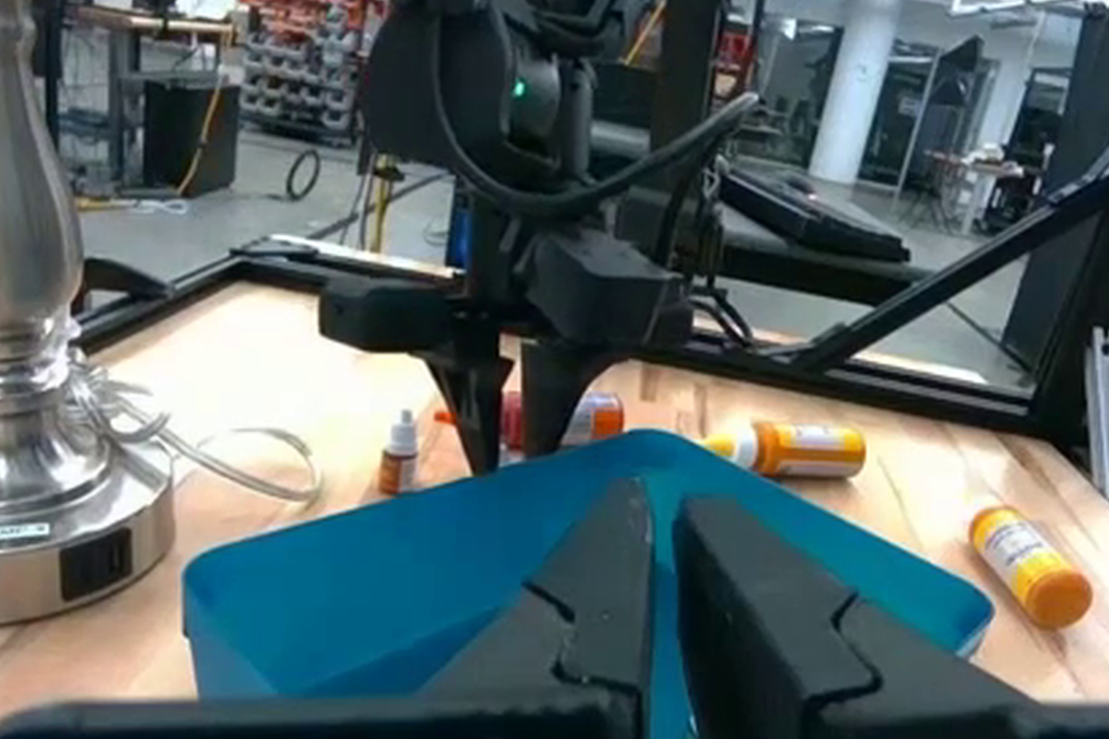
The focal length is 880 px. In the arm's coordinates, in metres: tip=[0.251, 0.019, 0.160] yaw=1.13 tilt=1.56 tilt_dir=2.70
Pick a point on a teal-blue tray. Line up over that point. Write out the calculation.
Teal-blue tray: pixel (335, 602)
Going straight down, the gripper lands: below the picture
Offset right in the picture ≈ -0.080 m
Offset up in the picture ≈ 0.176 m
Picture right, in the arm's axes = (cos(yaw), sin(yaw)) = (cos(1.13), sin(1.13)) = (0.427, 0.904)
Picture up, in the arm's axes = (-sin(yaw), cos(yaw)) = (-0.904, 0.427)
Move = offset right · picture right + offset up · picture up = -0.080 · (0.427, 0.904) + 0.176 · (-0.904, 0.427) = (-0.193, 0.003) m
Target = tip + move = (0.251, 0.019) + (-0.193, 0.003) = (0.058, 0.022) m
Distance to move = √((-0.193)² + 0.003²) = 0.193 m
Lined up before the move (within 0.02 m)? 0.193 ≥ 0.02, so no
